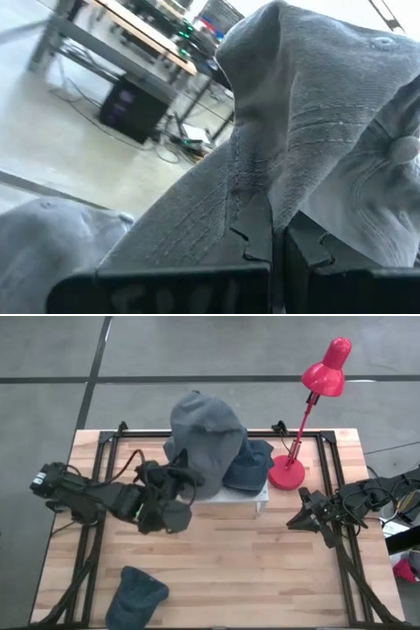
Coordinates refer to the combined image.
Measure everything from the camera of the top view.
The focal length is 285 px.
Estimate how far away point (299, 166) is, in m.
0.092
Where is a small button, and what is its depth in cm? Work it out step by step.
Location: (400, 150)
Endpoints: (404, 137), (404, 163)
Apparent size = 163 - 137 = 26 px
Real size ~ 1.1 cm
Distance = focal length * real size / apparent size = 285 * 1.1 / 26 = 12.1 cm
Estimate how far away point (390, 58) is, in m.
0.107
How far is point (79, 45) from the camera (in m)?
2.712
